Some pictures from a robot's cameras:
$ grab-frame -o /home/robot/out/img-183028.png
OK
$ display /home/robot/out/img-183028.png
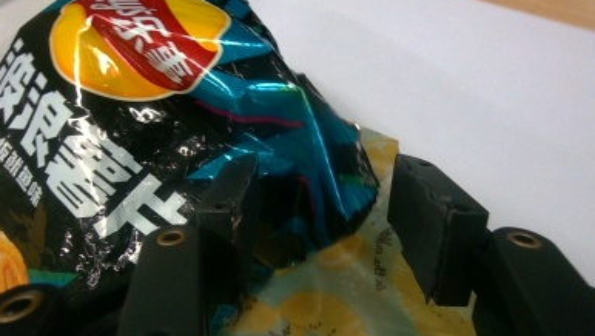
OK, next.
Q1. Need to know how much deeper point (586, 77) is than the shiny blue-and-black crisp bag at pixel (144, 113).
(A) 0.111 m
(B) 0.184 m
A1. A

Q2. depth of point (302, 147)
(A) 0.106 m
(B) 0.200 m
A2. A

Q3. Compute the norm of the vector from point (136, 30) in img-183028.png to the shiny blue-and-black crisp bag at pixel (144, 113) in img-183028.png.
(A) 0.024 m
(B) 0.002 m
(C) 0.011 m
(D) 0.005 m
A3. A

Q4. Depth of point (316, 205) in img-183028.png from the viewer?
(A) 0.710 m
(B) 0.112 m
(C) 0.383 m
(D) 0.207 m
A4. B

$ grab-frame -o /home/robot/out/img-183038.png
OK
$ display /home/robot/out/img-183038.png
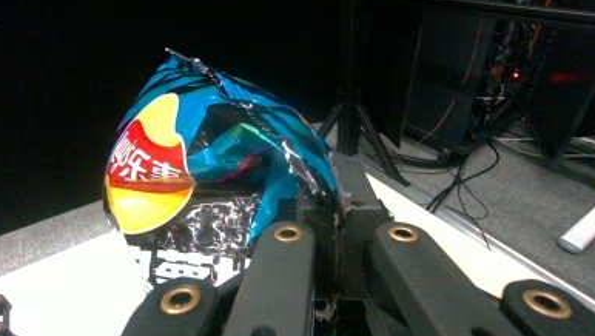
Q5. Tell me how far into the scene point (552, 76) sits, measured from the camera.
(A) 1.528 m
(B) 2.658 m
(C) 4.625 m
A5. A

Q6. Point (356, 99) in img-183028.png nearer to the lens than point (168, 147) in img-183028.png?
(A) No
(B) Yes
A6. A

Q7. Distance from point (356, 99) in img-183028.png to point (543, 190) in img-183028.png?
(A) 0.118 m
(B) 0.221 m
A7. A

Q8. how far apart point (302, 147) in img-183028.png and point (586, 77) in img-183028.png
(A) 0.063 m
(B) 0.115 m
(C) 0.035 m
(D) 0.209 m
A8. D

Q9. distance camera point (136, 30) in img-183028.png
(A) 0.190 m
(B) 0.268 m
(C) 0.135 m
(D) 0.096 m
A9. D

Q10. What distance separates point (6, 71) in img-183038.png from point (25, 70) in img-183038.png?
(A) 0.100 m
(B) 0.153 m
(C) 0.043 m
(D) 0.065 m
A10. C

